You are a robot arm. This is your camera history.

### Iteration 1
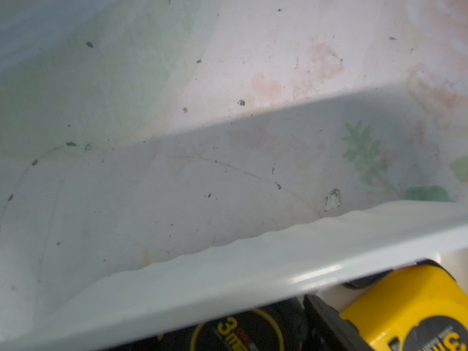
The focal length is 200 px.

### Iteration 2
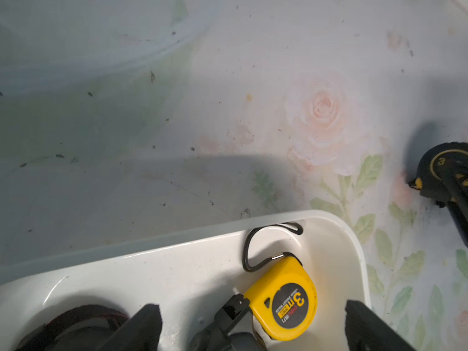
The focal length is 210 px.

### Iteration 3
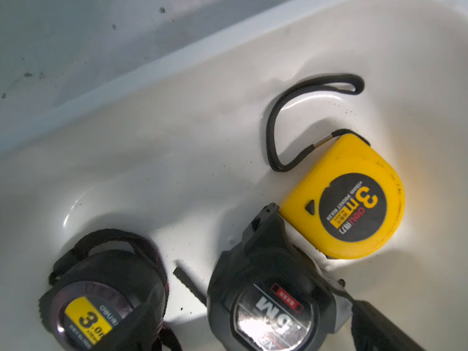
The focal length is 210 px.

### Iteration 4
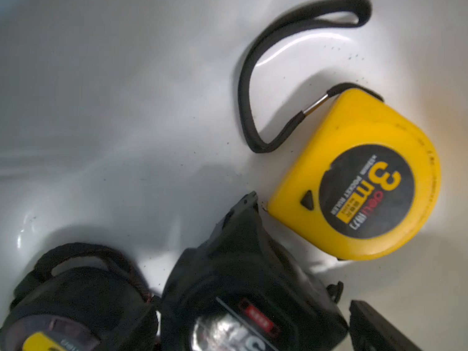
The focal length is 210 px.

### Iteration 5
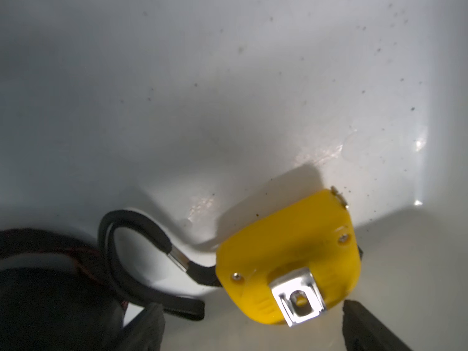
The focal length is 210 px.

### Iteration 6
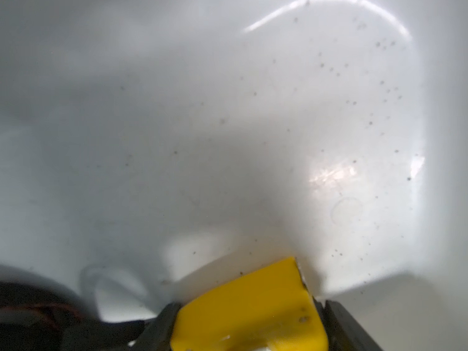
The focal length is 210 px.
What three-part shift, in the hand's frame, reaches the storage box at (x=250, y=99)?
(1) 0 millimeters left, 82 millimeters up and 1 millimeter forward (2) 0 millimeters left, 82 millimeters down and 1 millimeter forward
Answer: (1)
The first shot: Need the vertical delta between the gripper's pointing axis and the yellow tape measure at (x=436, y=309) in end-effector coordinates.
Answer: 3 millimeters down
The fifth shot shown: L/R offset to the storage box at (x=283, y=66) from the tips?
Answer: 10 millimeters right
